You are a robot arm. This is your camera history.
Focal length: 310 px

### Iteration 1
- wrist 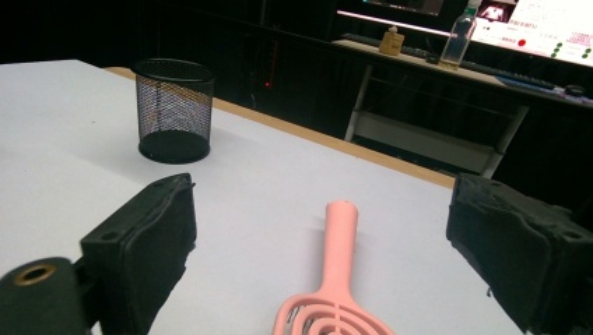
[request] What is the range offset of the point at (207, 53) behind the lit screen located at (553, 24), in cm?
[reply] 50.5
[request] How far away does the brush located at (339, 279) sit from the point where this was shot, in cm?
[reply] 20.2
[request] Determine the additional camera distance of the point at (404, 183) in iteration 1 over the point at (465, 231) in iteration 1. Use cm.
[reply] 32.6

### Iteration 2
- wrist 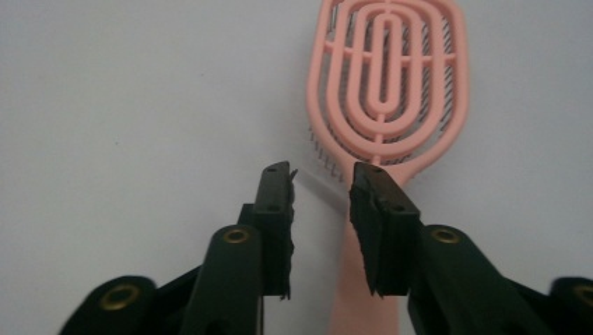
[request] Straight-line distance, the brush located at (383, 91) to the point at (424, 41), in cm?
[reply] 3.8
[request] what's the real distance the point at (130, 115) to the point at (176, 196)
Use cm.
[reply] 5.4
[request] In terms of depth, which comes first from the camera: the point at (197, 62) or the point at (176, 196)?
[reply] point at (176, 196)
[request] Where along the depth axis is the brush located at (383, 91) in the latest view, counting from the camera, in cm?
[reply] 15.2
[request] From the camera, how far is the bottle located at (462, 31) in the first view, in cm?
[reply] 115.3

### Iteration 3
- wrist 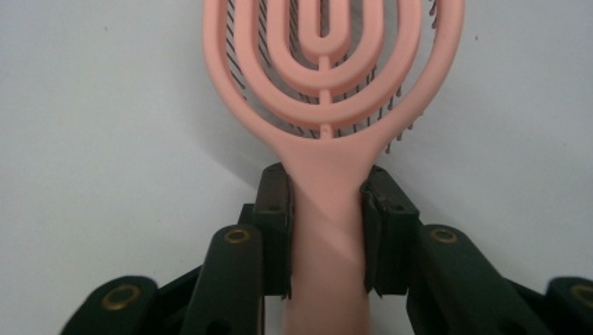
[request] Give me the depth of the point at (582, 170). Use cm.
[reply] 11.9
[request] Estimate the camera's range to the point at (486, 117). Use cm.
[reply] 12.4
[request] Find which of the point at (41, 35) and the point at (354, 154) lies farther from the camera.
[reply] point at (41, 35)
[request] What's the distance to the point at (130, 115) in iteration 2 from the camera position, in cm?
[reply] 16.4

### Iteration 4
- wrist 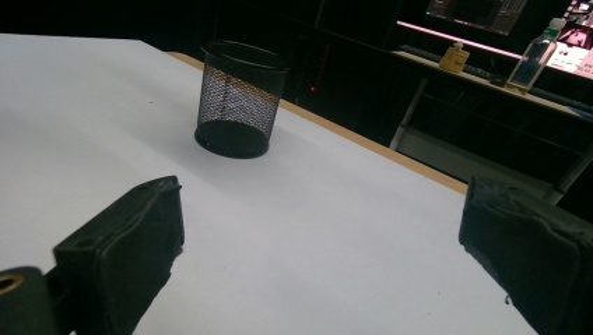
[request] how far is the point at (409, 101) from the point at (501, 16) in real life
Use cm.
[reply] 52.3
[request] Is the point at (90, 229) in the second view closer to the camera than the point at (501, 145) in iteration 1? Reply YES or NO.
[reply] YES
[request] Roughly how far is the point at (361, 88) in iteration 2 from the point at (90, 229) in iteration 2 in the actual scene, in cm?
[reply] 14.7
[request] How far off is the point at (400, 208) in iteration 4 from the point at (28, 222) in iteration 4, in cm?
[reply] 30.2
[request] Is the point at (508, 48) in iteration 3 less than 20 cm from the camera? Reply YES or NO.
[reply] YES
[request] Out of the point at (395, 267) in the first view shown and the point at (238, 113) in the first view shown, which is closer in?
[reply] point at (395, 267) in the first view shown
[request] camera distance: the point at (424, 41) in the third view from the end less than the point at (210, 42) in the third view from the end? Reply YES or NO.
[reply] YES
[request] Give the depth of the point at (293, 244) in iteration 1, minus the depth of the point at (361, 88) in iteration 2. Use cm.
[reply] 11.5
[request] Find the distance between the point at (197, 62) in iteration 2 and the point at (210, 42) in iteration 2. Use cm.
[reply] 1.6
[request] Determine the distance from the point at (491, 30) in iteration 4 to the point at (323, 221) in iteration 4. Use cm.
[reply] 152.7
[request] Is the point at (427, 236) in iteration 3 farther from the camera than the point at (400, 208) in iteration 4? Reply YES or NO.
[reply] NO
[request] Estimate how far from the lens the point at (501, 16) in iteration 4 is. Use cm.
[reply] 131.7
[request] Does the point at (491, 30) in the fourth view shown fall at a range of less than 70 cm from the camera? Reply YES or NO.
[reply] NO
